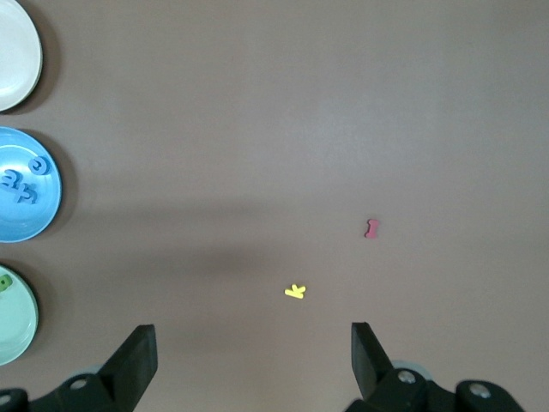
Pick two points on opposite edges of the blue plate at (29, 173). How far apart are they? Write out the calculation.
True span ≈ 17.3 cm
Edges: (30, 136), (30, 237)
Span in the image = 237 − 136 = 101 px
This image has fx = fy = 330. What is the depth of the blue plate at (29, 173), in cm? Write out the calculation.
Distance = focal length × true span ÷ span in the image = 330 × 17.3 ÷ 101 = 56.5 cm
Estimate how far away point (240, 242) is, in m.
0.586
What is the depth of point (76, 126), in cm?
56.8
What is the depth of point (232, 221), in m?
0.582
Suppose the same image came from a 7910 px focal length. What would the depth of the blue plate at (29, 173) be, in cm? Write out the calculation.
Distance = focal length × true span ÷ span in the image = 7910 × 17.3 ÷ 101 = 1354.9 cm
